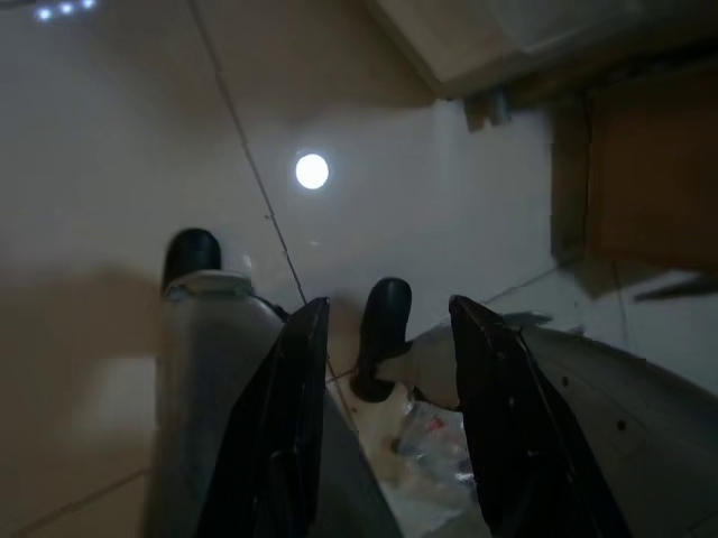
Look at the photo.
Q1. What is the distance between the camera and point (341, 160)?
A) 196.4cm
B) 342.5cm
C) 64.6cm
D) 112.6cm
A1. C)

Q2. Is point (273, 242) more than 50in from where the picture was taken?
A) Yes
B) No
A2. B)

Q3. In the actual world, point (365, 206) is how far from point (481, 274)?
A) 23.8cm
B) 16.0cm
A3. A)

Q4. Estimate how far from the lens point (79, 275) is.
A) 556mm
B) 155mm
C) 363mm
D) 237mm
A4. A)

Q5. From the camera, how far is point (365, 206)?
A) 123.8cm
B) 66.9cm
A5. B)

